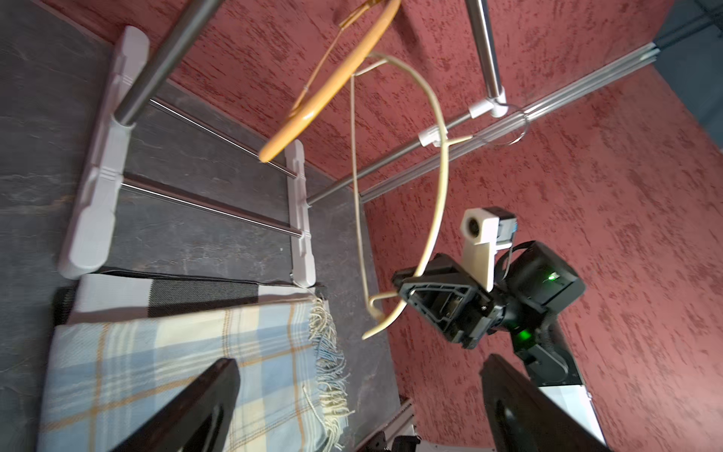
1. Which side of the fingers is the cloth @ (x=119, y=366) on, and how far over in inches?
11.0 inches left
2. At what distance from the camera does the cloth @ (x=119, y=366) appear in inches?
11.6 inches
